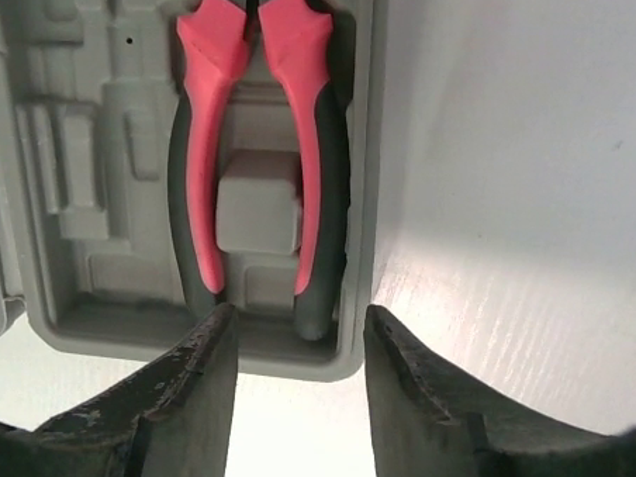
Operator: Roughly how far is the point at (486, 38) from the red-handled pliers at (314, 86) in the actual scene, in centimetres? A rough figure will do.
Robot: 6cm
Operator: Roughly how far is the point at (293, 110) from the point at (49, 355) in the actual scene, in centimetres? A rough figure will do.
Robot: 15cm
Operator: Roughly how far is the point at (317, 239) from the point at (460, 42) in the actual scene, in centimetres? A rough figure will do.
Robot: 7cm
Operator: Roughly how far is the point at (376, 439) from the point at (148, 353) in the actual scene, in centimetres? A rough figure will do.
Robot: 10cm
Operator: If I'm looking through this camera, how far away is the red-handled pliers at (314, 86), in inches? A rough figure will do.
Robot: It's about 6in away.
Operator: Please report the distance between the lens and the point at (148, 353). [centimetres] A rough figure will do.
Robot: It's 19cm away.
